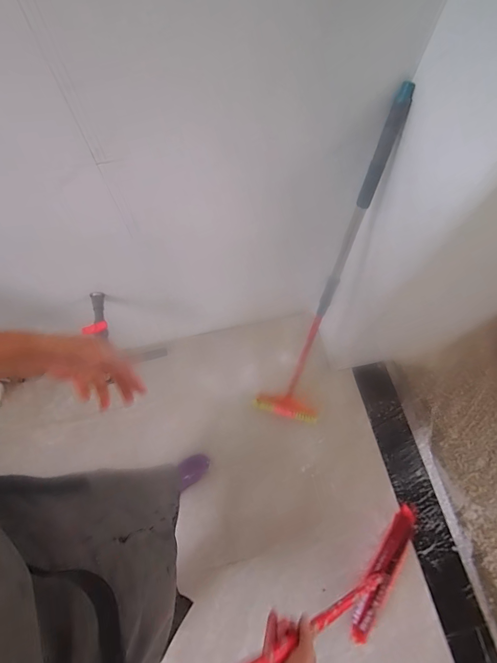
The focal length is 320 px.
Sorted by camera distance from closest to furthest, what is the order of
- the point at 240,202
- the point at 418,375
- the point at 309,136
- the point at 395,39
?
the point at 395,39, the point at 309,136, the point at 240,202, the point at 418,375

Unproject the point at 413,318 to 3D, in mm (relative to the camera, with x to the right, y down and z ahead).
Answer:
(597, -47, 1168)

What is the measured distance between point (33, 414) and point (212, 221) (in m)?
1.045

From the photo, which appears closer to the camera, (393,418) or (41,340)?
(41,340)

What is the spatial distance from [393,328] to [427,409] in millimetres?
402

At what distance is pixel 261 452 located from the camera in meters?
1.261

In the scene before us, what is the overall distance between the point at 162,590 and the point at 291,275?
91.4cm

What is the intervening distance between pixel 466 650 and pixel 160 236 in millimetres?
1568

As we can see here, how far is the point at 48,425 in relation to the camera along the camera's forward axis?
49.83 inches

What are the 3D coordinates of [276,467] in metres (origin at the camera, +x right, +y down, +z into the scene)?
(0.109, 0.523, 1.247)

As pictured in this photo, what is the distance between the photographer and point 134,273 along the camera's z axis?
992mm

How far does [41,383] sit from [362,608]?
1.362 m

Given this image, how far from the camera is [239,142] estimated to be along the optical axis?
2.400 feet

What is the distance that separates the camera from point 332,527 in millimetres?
1129

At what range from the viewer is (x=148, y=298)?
3.551 ft

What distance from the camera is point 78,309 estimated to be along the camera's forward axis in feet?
3.340

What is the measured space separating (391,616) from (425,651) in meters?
0.115

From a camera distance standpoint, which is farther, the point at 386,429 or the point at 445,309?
the point at 386,429

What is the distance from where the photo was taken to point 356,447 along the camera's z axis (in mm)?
1215

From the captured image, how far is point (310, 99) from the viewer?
0.668 m

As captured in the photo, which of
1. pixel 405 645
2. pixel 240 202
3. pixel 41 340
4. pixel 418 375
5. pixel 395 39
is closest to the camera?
pixel 41 340

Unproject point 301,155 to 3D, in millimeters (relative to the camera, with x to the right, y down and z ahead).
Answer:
(128, -421, 776)

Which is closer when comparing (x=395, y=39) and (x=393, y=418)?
(x=395, y=39)
